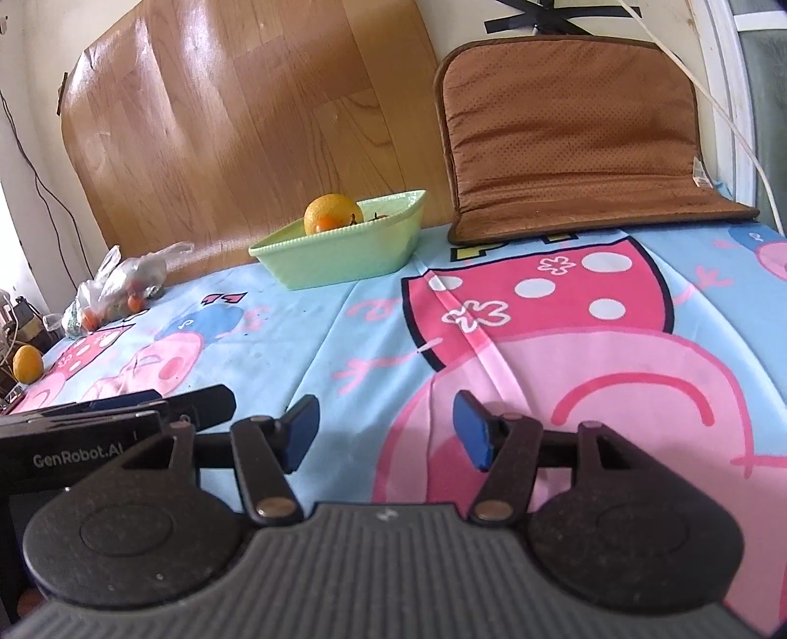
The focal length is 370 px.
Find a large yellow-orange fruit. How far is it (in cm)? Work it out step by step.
Position in the image: (333, 213)
Opposite edges: (303, 219), (357, 204)
Apparent size = √((357 - 303)² + (219 - 204)²) = 56 px
Physical size ≈ 6.0 cm
Depth = focal length × physical size / apparent size = 370 × 6.0 / 56 = 39.6 cm
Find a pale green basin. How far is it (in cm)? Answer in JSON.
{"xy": [345, 261], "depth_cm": 32.3}
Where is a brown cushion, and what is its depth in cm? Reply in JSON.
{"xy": [581, 133], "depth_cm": 36.6}
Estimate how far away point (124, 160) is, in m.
0.52
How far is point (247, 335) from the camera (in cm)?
29.3
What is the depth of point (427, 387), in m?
0.18
